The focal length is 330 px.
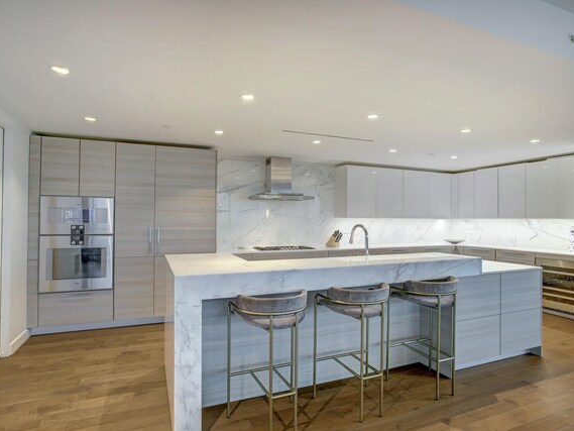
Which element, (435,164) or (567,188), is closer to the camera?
(567,188)

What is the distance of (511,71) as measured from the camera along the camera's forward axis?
213 cm

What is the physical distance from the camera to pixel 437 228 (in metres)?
6.96

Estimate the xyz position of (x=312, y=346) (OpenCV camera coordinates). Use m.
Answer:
(0.20, 1.06, 2.70)

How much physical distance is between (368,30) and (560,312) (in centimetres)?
514

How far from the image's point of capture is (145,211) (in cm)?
421

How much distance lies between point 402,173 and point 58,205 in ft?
17.3

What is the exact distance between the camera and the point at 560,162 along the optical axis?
476cm

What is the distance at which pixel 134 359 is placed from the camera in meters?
3.24

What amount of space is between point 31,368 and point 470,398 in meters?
3.75

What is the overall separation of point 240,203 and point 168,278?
9.68ft

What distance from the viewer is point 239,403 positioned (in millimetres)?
2495

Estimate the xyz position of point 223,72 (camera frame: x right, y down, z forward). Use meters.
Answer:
(-0.42, -0.94, 2.20)

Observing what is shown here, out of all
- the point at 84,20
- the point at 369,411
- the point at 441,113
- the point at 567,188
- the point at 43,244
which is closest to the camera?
the point at 84,20

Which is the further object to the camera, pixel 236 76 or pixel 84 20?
pixel 236 76

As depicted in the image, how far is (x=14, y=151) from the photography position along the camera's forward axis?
3.38 metres

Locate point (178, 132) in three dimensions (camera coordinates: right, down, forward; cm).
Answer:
(-124, -94, 380)

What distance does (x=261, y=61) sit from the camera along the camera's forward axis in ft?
6.67

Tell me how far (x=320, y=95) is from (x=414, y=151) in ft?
8.73

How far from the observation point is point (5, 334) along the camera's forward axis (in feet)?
10.7

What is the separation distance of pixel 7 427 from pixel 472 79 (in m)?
3.85

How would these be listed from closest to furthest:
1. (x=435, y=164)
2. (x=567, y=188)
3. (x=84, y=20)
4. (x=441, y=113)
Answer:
(x=84, y=20) < (x=441, y=113) < (x=567, y=188) < (x=435, y=164)

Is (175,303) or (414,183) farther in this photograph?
(414,183)
